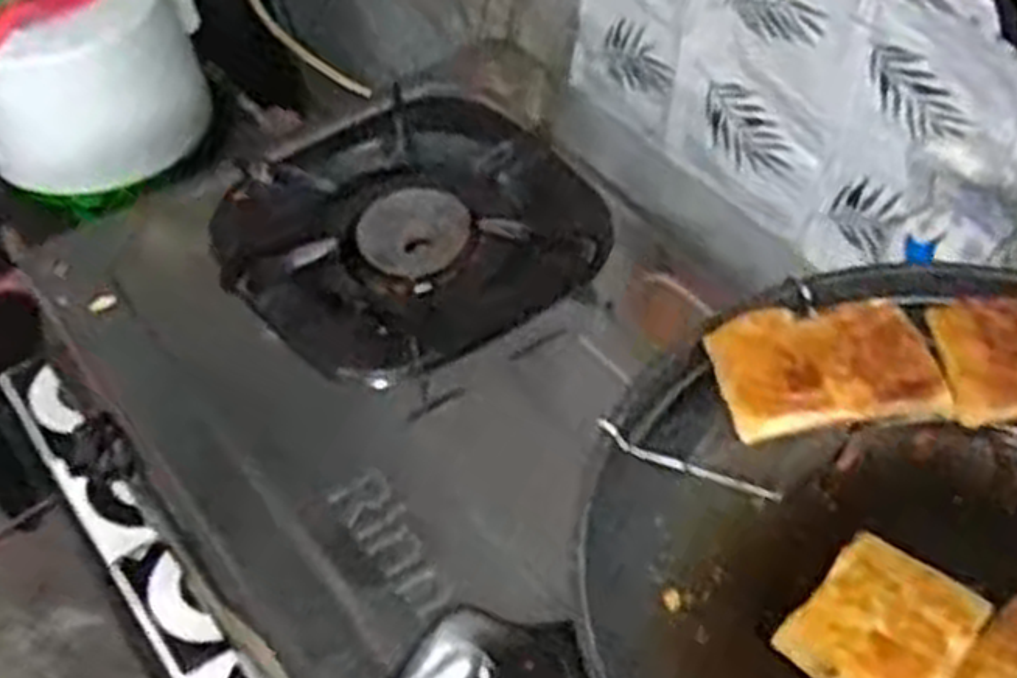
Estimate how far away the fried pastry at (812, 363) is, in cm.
49.8
